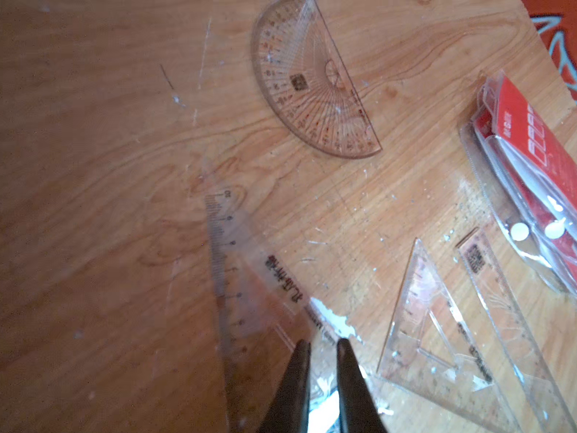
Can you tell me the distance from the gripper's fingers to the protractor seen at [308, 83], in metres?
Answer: Around 0.123m to the protractor seen at [308, 83].
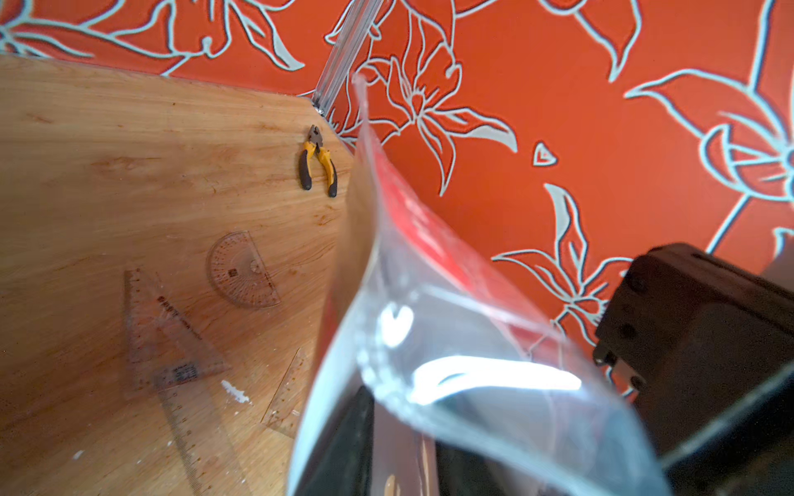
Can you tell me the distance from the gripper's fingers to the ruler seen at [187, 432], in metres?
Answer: Around 0.225m to the ruler seen at [187, 432].
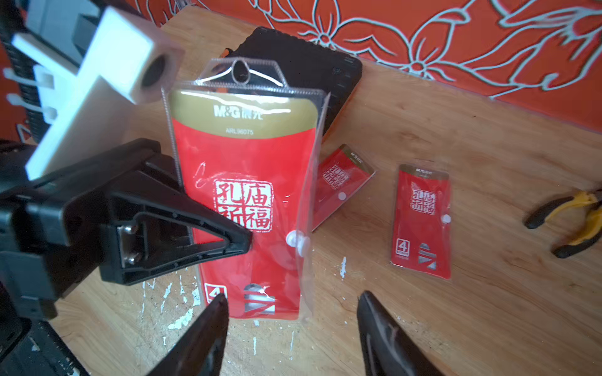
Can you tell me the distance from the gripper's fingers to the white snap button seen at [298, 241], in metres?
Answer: Around 0.050m to the white snap button seen at [298, 241].
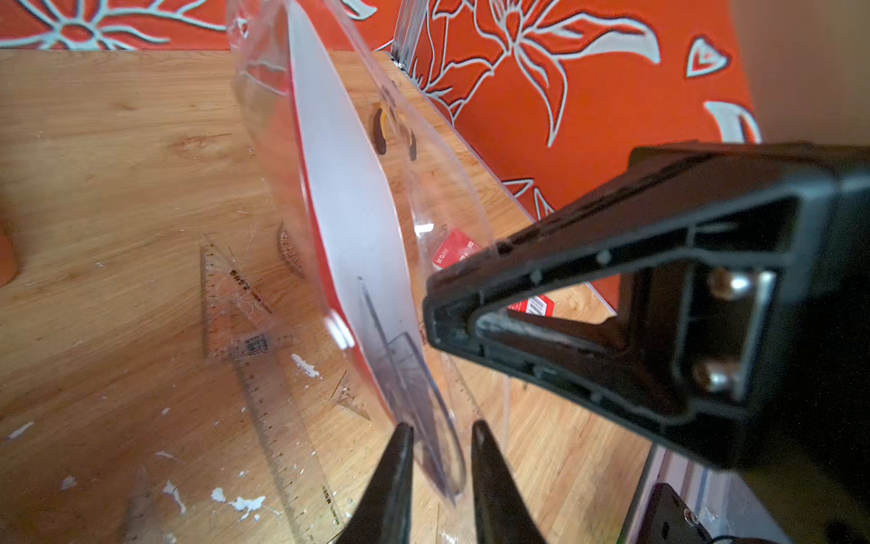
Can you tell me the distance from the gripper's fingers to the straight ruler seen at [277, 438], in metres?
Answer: Around 0.196m to the straight ruler seen at [277, 438].
